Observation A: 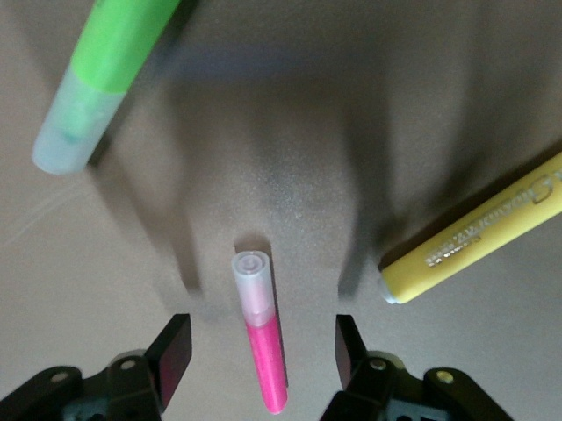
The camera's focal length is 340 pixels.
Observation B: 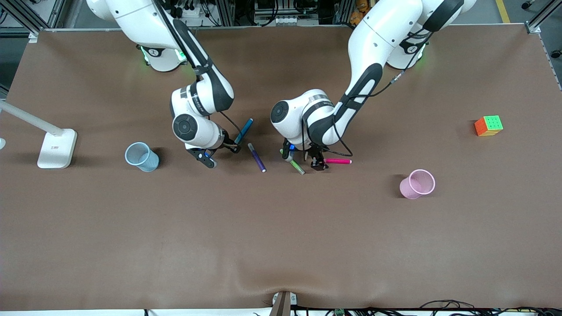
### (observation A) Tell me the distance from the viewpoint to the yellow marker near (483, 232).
11.8 centimeters

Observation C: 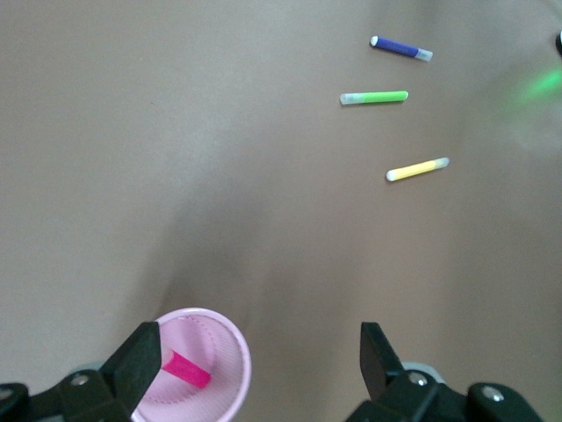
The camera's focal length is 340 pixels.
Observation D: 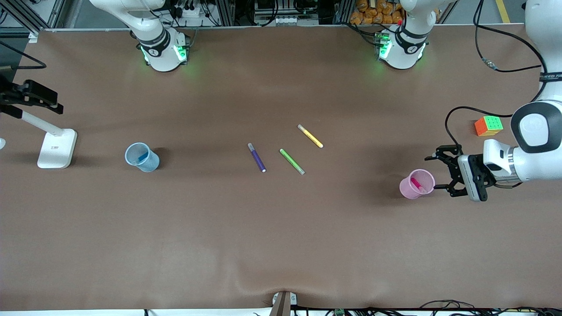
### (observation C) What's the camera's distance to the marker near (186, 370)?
27.7 centimeters

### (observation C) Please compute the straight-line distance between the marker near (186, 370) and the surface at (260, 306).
11.9 centimeters

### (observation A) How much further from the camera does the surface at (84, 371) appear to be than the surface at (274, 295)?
6.0 centimeters

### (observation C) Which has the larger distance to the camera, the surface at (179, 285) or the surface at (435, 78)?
The surface at (435, 78)

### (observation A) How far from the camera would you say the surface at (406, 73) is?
9.7 centimeters

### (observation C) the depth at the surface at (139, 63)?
40.2 centimeters

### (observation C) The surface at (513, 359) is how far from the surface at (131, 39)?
69.0 centimeters

